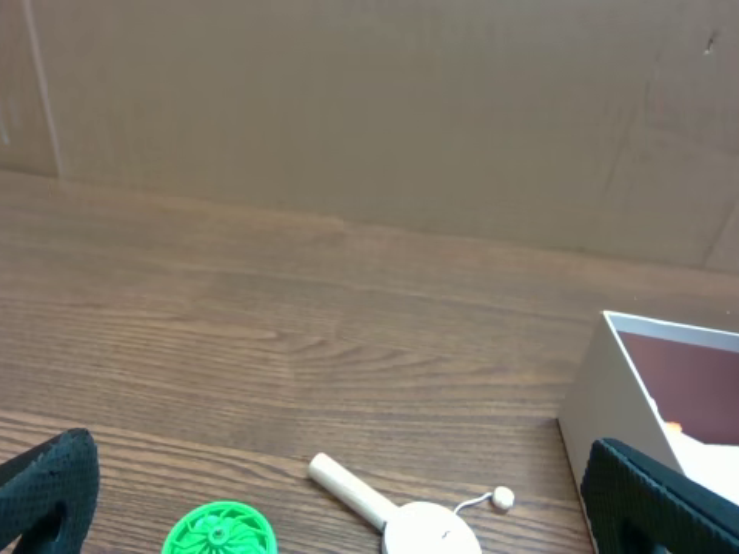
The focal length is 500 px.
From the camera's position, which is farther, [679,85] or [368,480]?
[679,85]

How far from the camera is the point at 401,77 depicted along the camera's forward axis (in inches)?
21.12

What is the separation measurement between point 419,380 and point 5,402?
27.8cm

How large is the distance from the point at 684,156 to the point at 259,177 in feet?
1.575

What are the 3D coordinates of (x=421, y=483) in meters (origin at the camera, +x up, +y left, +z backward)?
(-0.122, -0.030, -0.296)

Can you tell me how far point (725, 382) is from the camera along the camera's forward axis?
329 mm

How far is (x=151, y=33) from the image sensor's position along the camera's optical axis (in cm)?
52.8

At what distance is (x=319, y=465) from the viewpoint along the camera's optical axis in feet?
0.921

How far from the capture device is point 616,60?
518 millimetres

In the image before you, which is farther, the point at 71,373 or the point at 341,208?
the point at 341,208

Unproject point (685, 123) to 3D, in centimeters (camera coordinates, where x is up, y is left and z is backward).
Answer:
(16.3, -33.6, -54.4)

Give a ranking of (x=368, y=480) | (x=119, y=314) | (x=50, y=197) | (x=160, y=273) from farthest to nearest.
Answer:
(x=50, y=197)
(x=160, y=273)
(x=119, y=314)
(x=368, y=480)

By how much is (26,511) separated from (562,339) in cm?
44.0

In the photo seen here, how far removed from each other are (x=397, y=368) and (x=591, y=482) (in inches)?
11.50

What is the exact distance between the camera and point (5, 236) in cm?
48.0

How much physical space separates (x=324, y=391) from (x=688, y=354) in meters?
0.237

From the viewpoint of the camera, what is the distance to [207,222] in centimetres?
56.3

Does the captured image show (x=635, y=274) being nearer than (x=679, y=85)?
No

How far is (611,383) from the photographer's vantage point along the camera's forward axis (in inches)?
11.37

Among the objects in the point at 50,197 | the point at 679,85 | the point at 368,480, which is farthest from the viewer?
the point at 50,197

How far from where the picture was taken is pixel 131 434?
296 millimetres

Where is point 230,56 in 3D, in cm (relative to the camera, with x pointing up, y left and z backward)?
(24.0, 15.2, -53.5)

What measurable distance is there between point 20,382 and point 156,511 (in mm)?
145
